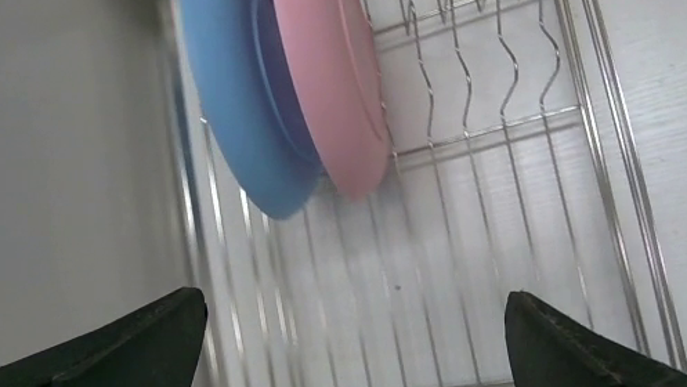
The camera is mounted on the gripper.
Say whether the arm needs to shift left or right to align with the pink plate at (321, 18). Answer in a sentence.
In this image, the pink plate at (321, 18) sits on the gripper's left.
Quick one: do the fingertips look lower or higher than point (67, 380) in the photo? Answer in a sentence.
In the photo, the fingertips appear higher than point (67, 380).
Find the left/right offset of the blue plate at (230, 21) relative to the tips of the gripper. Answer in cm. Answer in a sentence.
The off-center distance of the blue plate at (230, 21) from the gripper centerline is 7.8 cm left.
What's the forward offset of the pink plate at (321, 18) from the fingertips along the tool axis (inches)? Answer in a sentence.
In the gripper's forward direction, the gap from the tips to the pink plate at (321, 18) measures 7.8 in.
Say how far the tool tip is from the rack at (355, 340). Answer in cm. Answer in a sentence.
Measured from the fingertips, the rack at (355, 340) is 34.4 cm away.
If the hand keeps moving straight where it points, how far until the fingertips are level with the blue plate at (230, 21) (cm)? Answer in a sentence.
The forward offset of the blue plate at (230, 21) from the gripper's fingertips along the gripper's axis is 21.5 cm.
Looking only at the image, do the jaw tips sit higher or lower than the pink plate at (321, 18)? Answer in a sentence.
The jaw tips are lower in the image.
